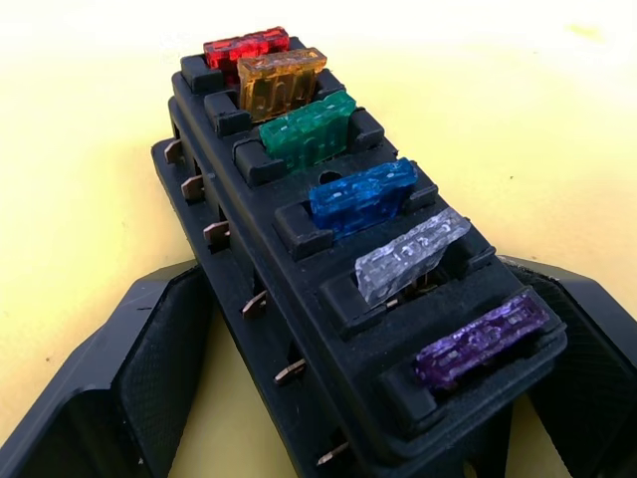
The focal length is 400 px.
Query: After a quarter turn clockwise of the image, which of the orange fuse at pixel (277,80) or the purple fuse at pixel (459,353) lies closer to the left edge?
Result: the purple fuse
Query: Which direction should a lid resting on the teal fuse at pixel (306,136) be shifted in the image to cover the purple fuse at pixel (459,353) instead, right or left?
Result: right
Query: Splitting the image down the middle, would the right piece hold less or more of the red fuse at pixel (222,52) than the left piece?
Result: less
Query: With x increasing to the right across the image, is the x-coordinate of the purple fuse at pixel (459,353) less than that of the red fuse at pixel (222,52)?
Result: no
Query: Sliding a ruler held flat across the picture from its top edge downward, which of the orange fuse at pixel (277,80) or the purple fuse at pixel (459,353) does the ruler reach first?
Result: the orange fuse
